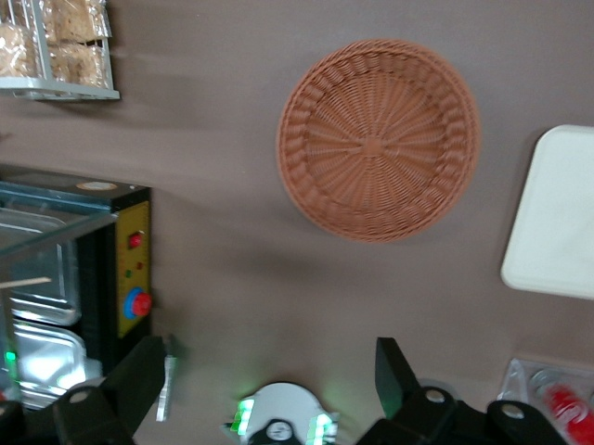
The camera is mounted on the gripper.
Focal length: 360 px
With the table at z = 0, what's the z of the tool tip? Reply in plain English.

The tool tip's height over the table is 469 millimeters.

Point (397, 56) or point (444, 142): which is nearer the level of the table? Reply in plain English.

Of point (397, 56) and point (444, 142), point (444, 142) is lower.

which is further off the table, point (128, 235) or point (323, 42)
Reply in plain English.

The one that's higher is point (128, 235).

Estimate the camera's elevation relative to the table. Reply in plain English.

The lens's height over the table is 609 millimeters.

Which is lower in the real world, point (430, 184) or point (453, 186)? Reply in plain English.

The one that's lower is point (430, 184).

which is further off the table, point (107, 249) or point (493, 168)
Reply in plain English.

Of point (107, 249) and point (493, 168), point (107, 249) is higher.

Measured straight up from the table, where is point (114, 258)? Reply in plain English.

Measured up from the table, point (114, 258) is at 116 millimeters.

